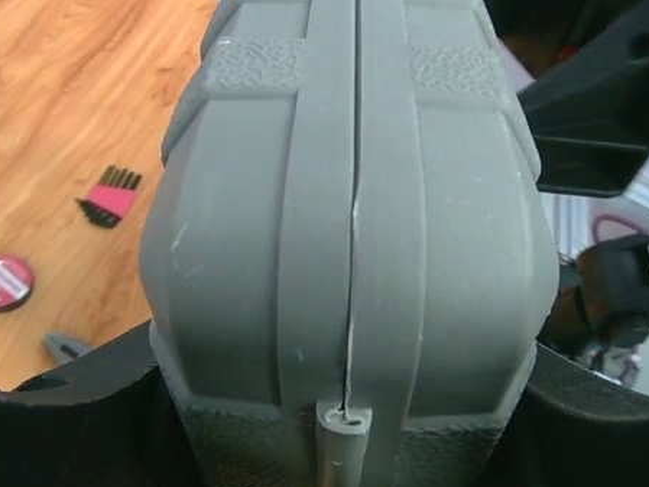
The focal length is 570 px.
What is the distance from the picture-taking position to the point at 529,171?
0.248 feet

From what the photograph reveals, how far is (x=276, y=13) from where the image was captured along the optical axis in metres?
0.091

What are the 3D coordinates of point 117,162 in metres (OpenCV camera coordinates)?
(-0.189, -0.074, 0.516)

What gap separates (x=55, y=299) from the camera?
443 mm

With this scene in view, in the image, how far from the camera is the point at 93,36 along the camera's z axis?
1.879 ft

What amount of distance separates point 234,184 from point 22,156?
49.2 cm

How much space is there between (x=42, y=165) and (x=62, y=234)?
0.070m

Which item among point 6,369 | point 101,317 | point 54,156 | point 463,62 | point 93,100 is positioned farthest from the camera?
point 93,100

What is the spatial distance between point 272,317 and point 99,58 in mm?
579

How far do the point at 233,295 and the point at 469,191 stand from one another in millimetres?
31

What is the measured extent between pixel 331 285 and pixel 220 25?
5.7cm

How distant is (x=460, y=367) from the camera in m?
0.063

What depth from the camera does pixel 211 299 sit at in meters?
0.064

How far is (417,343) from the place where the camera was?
6.1 centimetres

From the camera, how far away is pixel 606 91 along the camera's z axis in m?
0.175

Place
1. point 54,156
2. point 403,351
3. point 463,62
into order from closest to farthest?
1. point 403,351
2. point 463,62
3. point 54,156

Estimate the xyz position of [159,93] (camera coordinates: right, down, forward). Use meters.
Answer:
(-0.167, -0.152, 0.568)

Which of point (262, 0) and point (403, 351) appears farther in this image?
point (262, 0)

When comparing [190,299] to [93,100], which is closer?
[190,299]

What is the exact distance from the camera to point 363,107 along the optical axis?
0.075 m

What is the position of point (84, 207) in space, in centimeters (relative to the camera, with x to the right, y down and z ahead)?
(-20.4, -3.1, 48.4)
